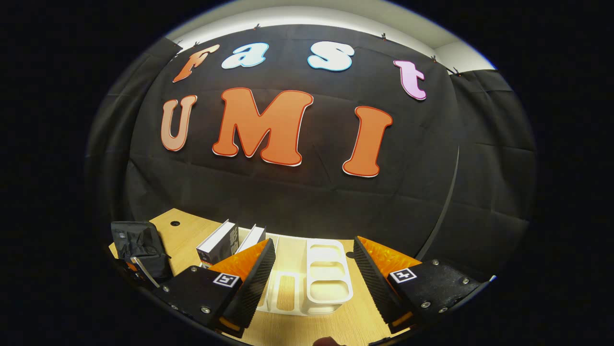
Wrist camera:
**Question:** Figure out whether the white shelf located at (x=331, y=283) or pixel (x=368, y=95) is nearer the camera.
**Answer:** The white shelf located at (x=331, y=283)

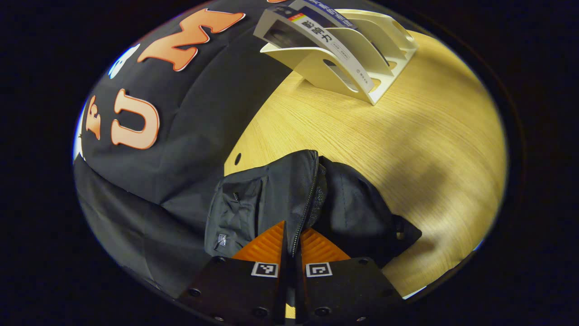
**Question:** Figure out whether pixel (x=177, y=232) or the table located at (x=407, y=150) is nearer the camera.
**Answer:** The table located at (x=407, y=150)

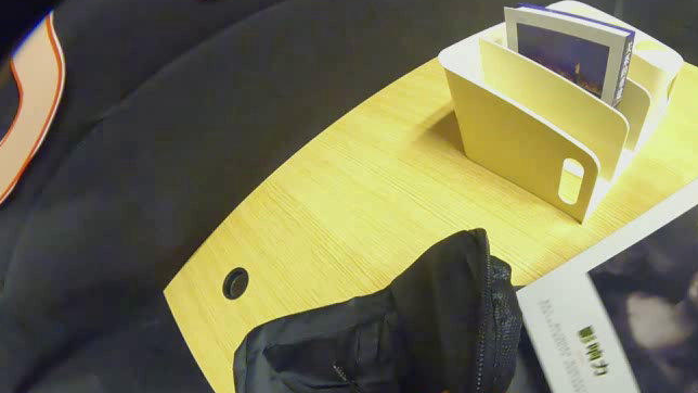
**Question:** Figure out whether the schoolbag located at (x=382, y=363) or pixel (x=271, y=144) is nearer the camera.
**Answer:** The schoolbag located at (x=382, y=363)

